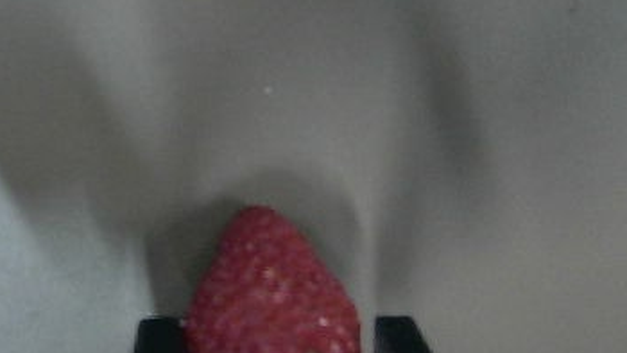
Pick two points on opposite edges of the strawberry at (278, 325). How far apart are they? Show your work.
True size ≈ 3.0 cm
Edge pixels: (183, 325), (359, 325)
Size in the image = 359 − 183 = 176 px
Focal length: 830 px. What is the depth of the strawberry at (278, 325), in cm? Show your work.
Depth = focal length × true size / size in the image = 830 × 3.0 / 176 = 14.1 cm
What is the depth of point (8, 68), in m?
0.140
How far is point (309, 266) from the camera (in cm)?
14.4
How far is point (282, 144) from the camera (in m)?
0.154
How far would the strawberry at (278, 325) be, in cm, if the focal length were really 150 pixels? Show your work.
Depth = focal length × true size / size in the image = 150 × 3.0 / 176 = 2.6 cm
